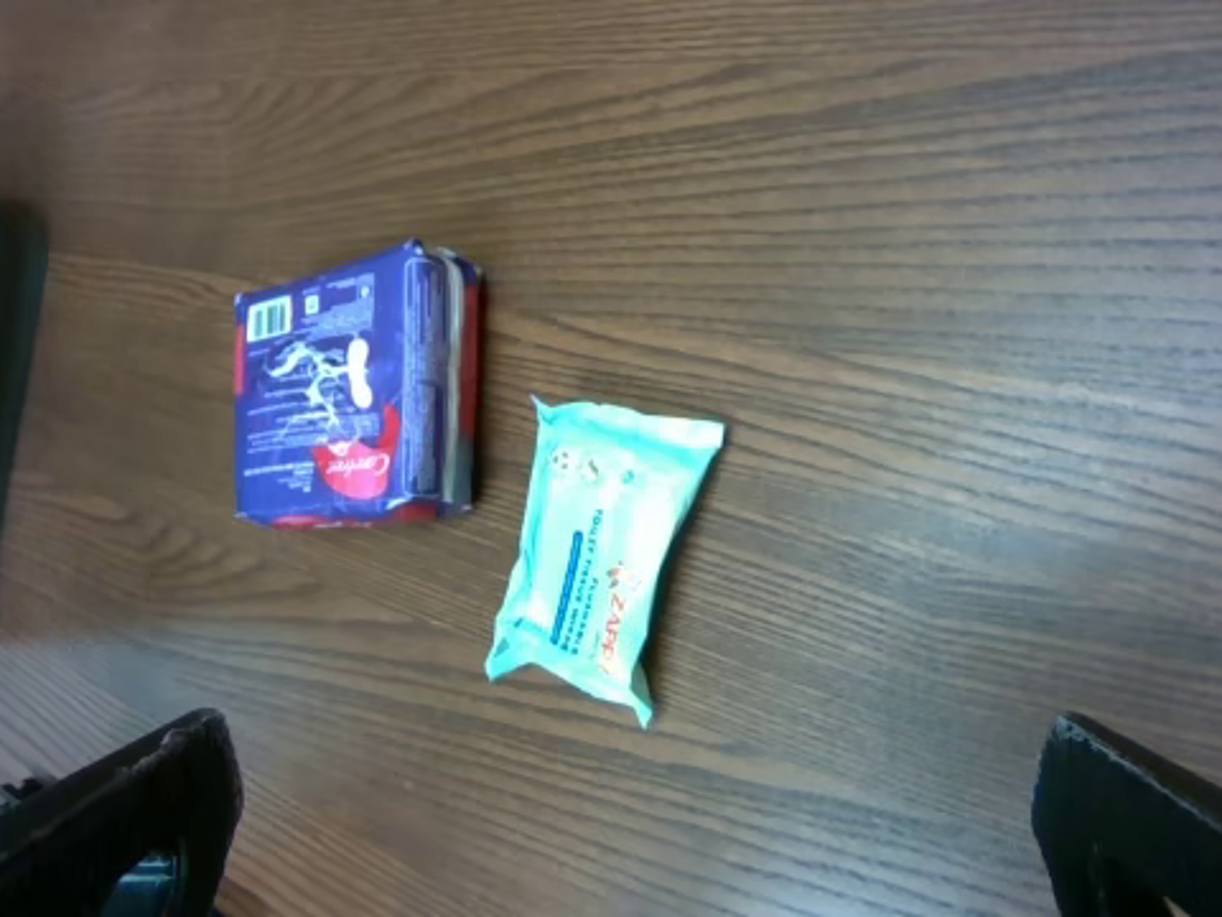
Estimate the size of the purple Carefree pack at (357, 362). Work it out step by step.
True size: about 12.0 cm
Opposite edges: (357, 263), (357, 523)
Size in pixels = 523 - 263 = 260 px
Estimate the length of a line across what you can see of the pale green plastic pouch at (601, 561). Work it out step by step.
True size: about 11.9 cm
Opposite edges: (578, 686), (630, 411)
Size in pixels = sqrt((630 - 578)^2 + (686 - 411)^2) = 280 px
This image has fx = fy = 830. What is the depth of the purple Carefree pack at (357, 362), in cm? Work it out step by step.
Distance = focal length * true size / size in pixels = 830 * 12.0 / 260 = 38.3 cm
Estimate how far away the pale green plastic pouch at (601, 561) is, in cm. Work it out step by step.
Distance = focal length * true size / size in pixels = 830 * 11.9 / 280 = 35.3 cm
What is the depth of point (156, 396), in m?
0.537
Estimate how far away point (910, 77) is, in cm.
32.5
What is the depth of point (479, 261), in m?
0.420
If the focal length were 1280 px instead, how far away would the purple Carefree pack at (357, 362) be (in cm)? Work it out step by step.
Distance = focal length * true size / size in pixels = 1280 * 12.0 / 260 = 59.1 cm
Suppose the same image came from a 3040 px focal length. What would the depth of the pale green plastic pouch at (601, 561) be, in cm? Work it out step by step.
Distance = focal length * true size / size in pixels = 3040 * 11.9 / 280 = 129.2 cm
